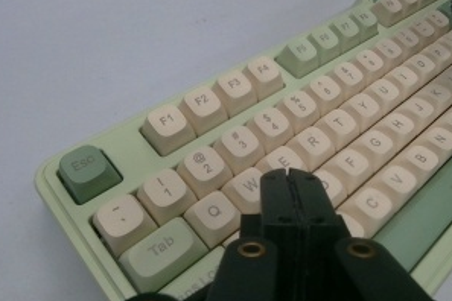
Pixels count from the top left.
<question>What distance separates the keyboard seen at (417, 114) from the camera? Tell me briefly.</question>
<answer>It's roughly 161 mm from the lens.</answer>
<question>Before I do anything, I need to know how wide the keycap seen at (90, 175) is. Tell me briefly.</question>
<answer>About 18 mm, judging by the image.</answer>
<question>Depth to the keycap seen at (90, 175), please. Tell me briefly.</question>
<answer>I'd say 122 mm.</answer>
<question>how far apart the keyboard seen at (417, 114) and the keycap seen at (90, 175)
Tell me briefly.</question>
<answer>That's roughly 150 mm.</answer>
